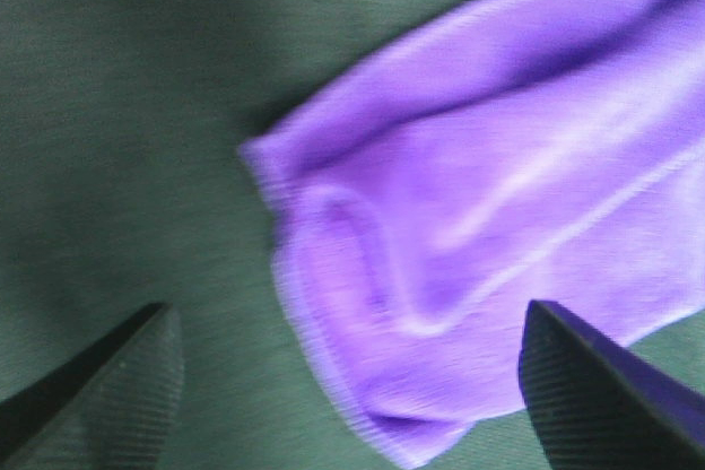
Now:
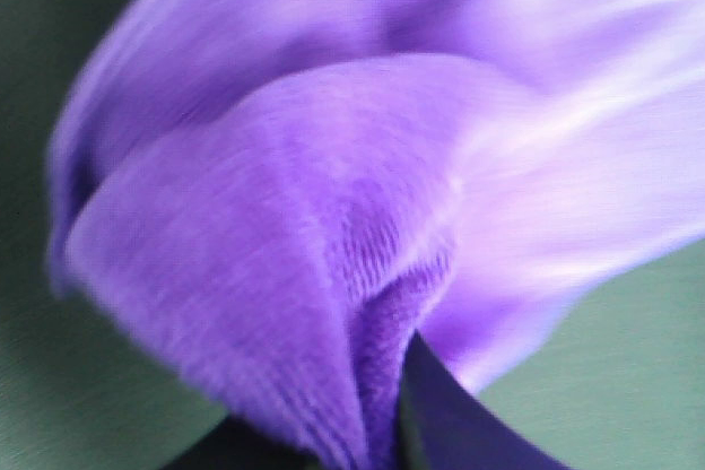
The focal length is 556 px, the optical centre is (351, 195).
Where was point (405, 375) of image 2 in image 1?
on the gripper
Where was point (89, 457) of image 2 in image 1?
out of view
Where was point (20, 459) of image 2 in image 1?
out of view
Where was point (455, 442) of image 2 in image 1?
on the gripper
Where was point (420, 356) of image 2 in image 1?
on the gripper
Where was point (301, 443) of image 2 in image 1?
on the gripper
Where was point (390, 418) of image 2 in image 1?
on the gripper
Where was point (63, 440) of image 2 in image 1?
out of view
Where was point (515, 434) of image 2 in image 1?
on the gripper
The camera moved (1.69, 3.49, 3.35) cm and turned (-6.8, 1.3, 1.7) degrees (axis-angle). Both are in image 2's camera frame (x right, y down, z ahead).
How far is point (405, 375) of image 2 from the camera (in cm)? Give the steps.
Match in image 1: it moves with the camera, so can't triangulate
Depth by eye ≈ 8.7 cm
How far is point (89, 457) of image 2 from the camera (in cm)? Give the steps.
Match in image 1: out of view, so can't triangulate
Depth by eye ≈ 17.5 cm
